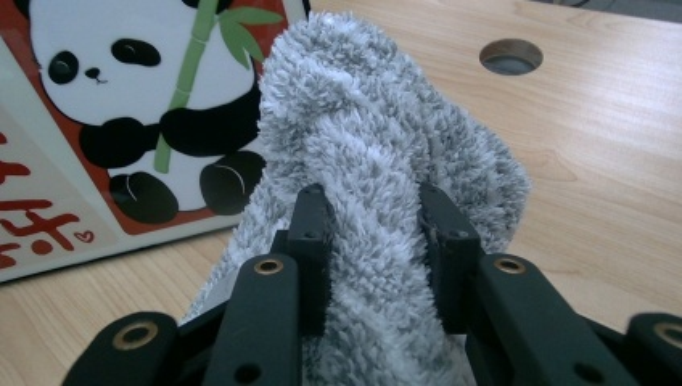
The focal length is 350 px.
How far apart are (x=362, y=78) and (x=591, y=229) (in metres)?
0.182

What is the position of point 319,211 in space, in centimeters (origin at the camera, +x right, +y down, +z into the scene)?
(-0.5, 0.5, 8.5)

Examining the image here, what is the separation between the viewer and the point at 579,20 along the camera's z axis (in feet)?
0.998

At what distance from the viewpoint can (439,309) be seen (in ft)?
0.260

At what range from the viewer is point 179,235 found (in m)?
0.242

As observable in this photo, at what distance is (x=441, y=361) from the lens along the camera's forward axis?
0.076 m

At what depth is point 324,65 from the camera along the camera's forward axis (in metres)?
0.098

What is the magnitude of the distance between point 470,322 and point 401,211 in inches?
1.15

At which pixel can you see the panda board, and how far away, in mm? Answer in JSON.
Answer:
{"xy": [103, 121], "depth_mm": 186}

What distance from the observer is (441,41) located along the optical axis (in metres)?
0.321

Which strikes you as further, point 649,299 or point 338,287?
point 649,299

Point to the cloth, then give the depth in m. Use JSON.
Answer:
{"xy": [378, 145], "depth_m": 0.092}

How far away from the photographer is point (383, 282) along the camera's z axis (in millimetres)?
81

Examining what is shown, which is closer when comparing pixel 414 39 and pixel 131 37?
pixel 131 37

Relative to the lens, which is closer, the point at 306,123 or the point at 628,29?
the point at 306,123

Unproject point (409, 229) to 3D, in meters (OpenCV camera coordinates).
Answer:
(0.017, 0.009, 0.086)

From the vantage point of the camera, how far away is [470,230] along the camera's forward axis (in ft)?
0.254

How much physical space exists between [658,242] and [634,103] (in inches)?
4.31

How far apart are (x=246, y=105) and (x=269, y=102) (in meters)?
0.100
